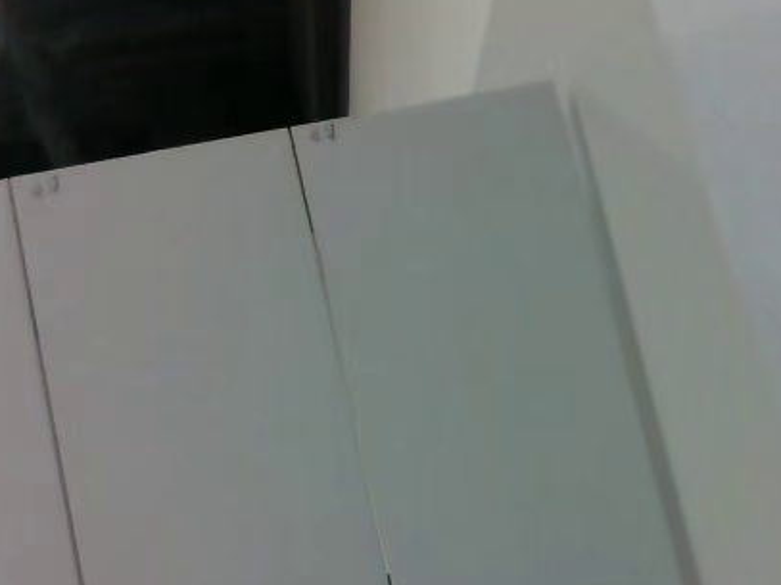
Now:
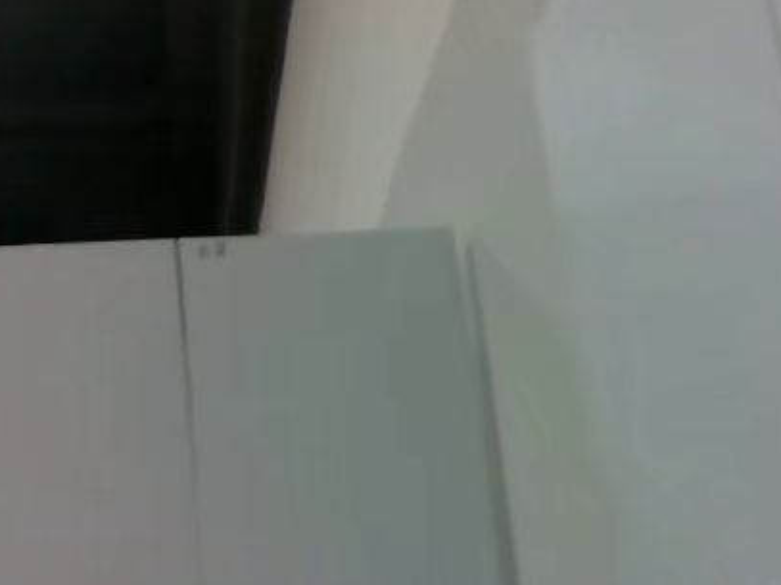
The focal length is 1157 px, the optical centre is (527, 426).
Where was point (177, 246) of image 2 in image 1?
[291, 135]
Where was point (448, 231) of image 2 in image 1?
[549, 85]
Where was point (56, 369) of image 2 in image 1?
[200, 265]
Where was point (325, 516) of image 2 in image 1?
[465, 378]
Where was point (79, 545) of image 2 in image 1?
[245, 426]
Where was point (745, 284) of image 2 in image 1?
out of view
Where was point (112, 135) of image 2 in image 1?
[196, 40]
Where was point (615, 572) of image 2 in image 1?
[755, 395]
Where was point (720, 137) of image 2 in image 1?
out of view
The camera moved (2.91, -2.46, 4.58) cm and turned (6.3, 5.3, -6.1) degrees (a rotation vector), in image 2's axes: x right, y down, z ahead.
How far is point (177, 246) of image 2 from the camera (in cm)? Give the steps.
Match in image 1: (291, 135)
Lens distortion: small
With the camera's turn undone = (291, 135) rotated by (-6.3, -5.3, 6.1) degrees = (210, 233)
Disparity in x = 210 - 177 = 33 px
Pixels from centre = 210 - 527 = -317 px
Depth = (focal length × move right - pixels from centre × move ahead) / disparity = (1157 × 2.91 - (-317) × 4.58) / 33 = (3366.87 - (-1451.86)) / 33 = 4818.73 / 33 = 146.0 cm
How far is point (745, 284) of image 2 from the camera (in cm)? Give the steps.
Match in image 1: out of view, so can't triangulate
Depth by eye ≈ 78.5 cm
